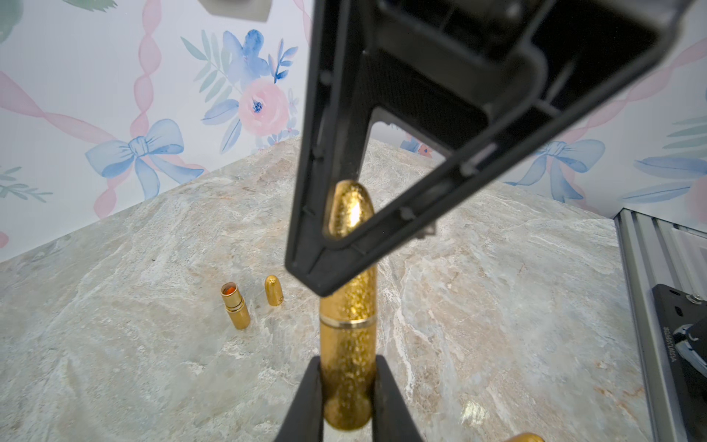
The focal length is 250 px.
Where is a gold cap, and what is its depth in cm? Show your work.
Position in the image: (273, 289)
Edge pixels: (269, 275), (277, 305)
Size in pixels = √((277 - 269)² + (305 - 275)²) = 31 px
True size ≈ 3.9 cm
Distance = focal length · true size / size in pixels = 250 · 3.9 / 31 = 31.5 cm
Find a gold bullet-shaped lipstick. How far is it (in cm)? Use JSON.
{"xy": [234, 301], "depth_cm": 25.5}
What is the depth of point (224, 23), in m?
0.46
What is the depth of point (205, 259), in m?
0.36
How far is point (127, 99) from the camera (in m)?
0.40
